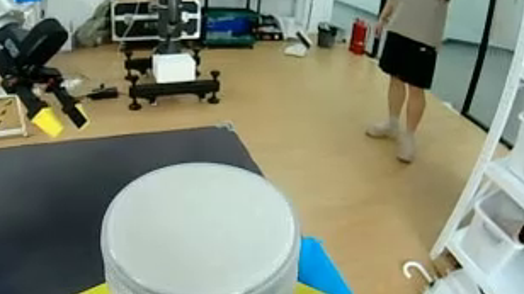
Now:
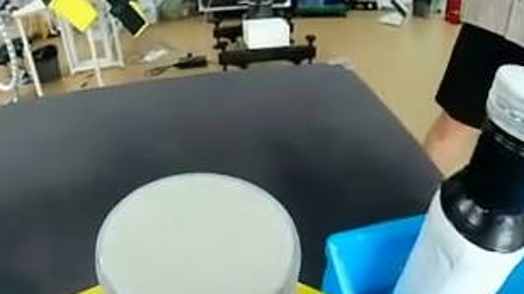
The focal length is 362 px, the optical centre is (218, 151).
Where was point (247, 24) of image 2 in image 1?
[156, 58]
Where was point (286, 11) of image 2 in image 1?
[195, 42]
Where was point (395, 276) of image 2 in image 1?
hidden
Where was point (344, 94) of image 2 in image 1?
[224, 153]
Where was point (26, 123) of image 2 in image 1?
out of view
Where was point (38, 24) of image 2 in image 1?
out of view
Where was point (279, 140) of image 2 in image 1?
hidden
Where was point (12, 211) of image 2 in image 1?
out of view
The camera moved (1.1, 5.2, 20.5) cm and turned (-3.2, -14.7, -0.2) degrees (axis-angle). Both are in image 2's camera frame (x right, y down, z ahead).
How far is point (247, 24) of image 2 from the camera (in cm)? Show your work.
Same point in image 1: (156, 58)
Lens distortion: too large to triangulate
Depth by eye ≈ 238.9 cm
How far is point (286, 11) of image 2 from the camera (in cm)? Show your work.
Same point in image 1: (195, 42)
Lens distortion: too large to triangulate
Depth by eye ≈ 350.9 cm
